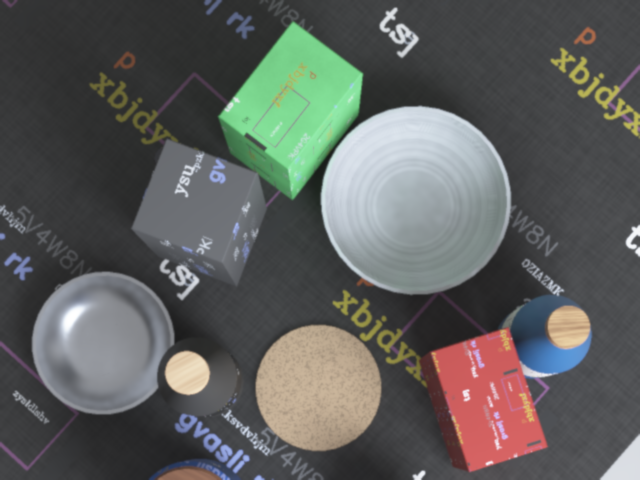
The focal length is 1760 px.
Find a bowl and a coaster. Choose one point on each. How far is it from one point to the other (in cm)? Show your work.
Bowl: at (101, 342), depth ≈ 147.9 cm
Coaster: at (318, 387), depth ≈ 147.5 cm
Difference in the image plane ≈ 18.6 cm
Depth difference = 147.9 − 147.5 = 0.4 cm
Distance = √(difference in the image plane² + depth difference²) = √(18.6² + 0.4²) = 18.6 cm
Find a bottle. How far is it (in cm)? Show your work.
Pixel: (549, 335)
Opposite edges: (531, 301), (568, 369)
Apparent size = √((568 − 531)² + (369 − 301)²) = 77 px
Physical size ≈ 5.8 cm
Distance = focal length × physical size / apparent size = 1760 × 5.8 / 77 = 132.6 cm
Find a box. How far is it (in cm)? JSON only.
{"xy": [292, 110], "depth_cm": 132.3}
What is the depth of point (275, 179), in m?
1.442
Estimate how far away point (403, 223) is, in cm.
148.9
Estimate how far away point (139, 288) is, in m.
1.463
